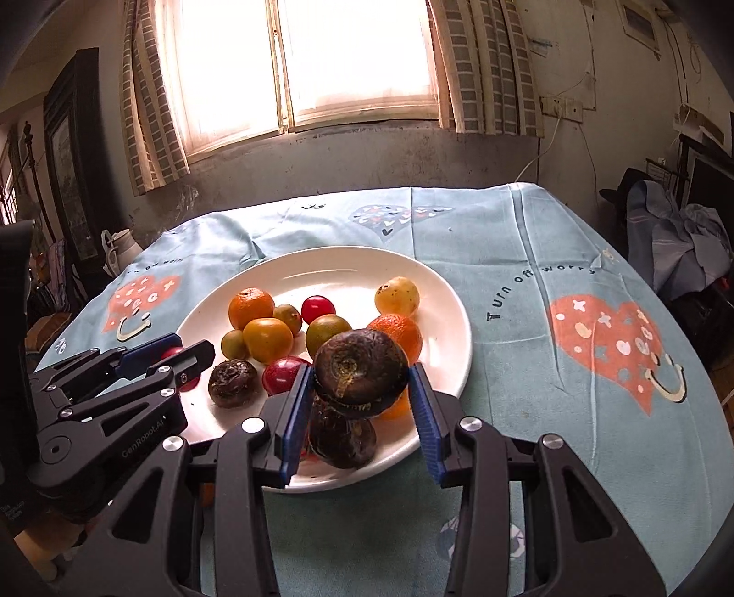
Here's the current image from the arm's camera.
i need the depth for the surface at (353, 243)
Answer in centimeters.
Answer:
The depth is 35.0 cm.
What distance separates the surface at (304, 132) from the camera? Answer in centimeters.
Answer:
It's 88.0 cm away.
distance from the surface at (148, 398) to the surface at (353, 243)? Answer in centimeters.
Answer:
Somewhere around 29.7 cm.
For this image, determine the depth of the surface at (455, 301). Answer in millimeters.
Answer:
Around 219 mm.
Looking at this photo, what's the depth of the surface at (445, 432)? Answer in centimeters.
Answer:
Around 7.4 cm.
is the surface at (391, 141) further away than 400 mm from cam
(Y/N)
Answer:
Y
